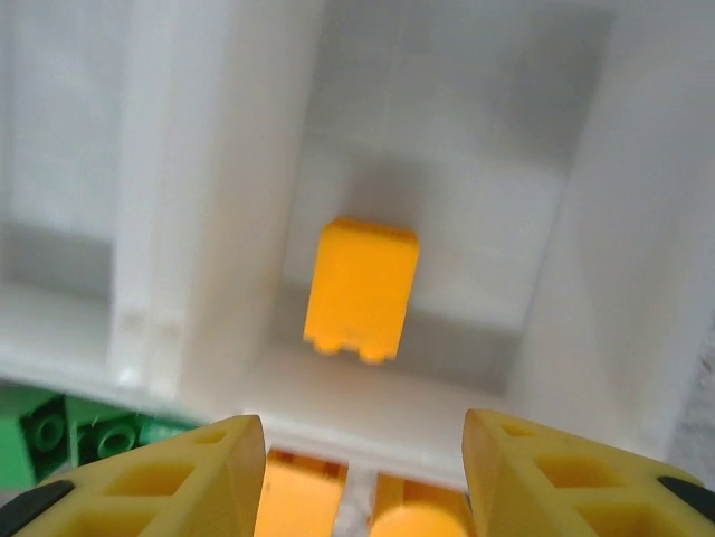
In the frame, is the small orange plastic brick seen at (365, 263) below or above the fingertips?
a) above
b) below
a
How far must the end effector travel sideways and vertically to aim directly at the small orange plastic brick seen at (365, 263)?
1 mm to the right, 16 mm up
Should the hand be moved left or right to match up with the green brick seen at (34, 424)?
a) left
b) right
a
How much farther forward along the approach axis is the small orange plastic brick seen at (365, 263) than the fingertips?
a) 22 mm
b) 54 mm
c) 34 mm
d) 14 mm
b
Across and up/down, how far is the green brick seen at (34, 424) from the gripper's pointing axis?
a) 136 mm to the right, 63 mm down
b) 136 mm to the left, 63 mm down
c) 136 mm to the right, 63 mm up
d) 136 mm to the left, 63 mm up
b
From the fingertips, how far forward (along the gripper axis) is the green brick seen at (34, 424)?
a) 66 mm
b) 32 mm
a
